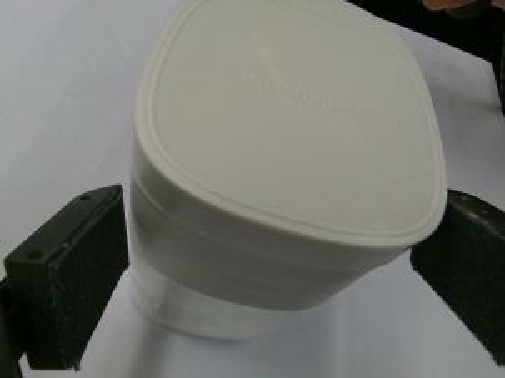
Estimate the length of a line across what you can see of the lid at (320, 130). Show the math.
True size ≈ 6.7 cm
Endpoints: (136, 117), (439, 139)
Size in pixels = √((439 − 136)² + (139 − 117)²) = 304 px
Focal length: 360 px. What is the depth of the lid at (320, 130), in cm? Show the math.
Depth = focal length × true size / size in pixels = 360 × 6.7 / 304 = 7.9 cm
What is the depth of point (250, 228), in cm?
6.6
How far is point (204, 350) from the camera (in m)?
0.160
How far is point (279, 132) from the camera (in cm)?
7.4
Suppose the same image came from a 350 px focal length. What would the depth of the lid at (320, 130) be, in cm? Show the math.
Depth = focal length × true size / size in pixels = 350 × 6.7 / 304 = 7.7 cm
